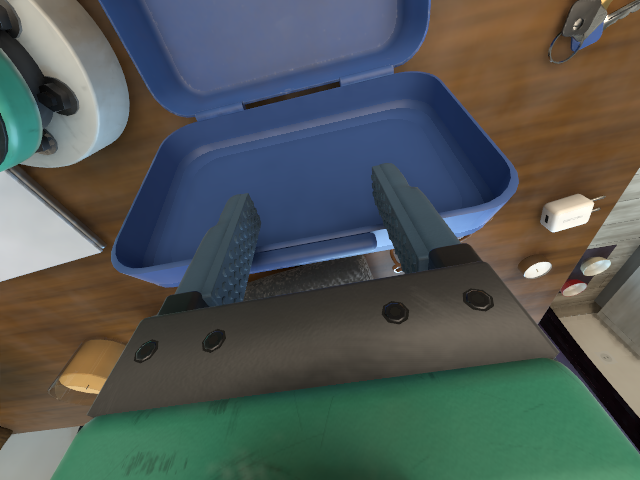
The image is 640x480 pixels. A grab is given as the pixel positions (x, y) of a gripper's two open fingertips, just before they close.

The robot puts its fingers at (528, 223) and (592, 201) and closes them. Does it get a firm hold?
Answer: Yes

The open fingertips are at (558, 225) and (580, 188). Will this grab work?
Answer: Yes

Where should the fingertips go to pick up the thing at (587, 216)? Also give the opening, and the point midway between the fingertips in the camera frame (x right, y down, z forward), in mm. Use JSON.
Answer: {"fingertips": [[534, 227], [591, 191]], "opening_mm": 68, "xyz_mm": [312, -39, 323]}

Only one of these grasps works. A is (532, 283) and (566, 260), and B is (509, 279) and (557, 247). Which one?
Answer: B

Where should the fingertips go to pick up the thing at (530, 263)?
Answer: [[513, 274], [552, 253]]

